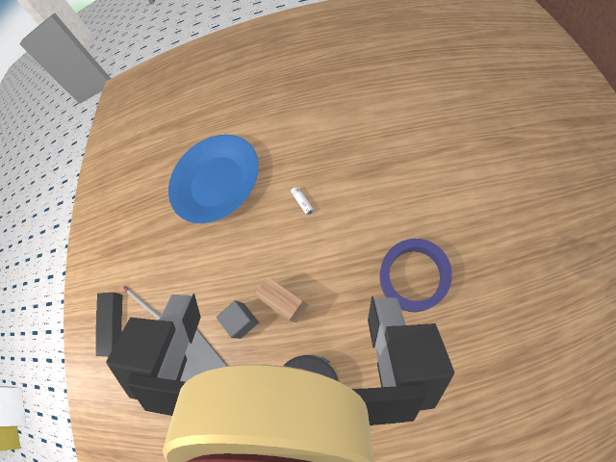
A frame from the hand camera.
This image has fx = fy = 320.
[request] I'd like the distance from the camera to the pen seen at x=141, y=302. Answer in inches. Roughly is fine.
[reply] about 20 in
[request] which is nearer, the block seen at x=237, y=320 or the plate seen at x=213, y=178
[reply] the block
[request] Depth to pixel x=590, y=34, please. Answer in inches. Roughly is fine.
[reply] about 19 in
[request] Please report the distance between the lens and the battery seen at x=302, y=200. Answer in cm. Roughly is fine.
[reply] about 50 cm
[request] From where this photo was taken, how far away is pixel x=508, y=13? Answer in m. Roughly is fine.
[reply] about 0.60 m
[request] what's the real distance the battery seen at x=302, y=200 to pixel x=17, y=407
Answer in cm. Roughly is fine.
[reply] about 203 cm
